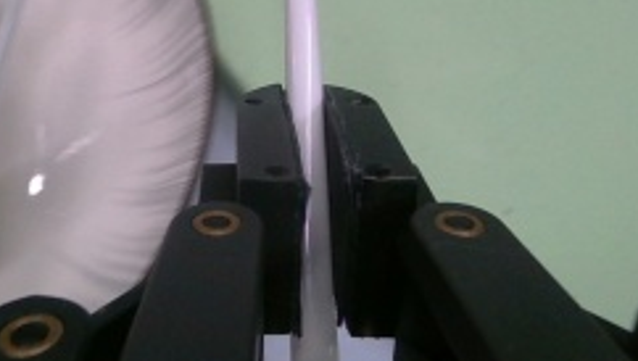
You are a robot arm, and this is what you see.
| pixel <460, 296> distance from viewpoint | 0.06 meters |
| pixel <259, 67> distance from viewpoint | 0.18 meters |
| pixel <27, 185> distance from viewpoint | 0.14 meters |
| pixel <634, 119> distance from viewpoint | 0.21 meters |
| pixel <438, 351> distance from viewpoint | 0.07 meters |
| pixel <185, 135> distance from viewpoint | 0.13 meters |
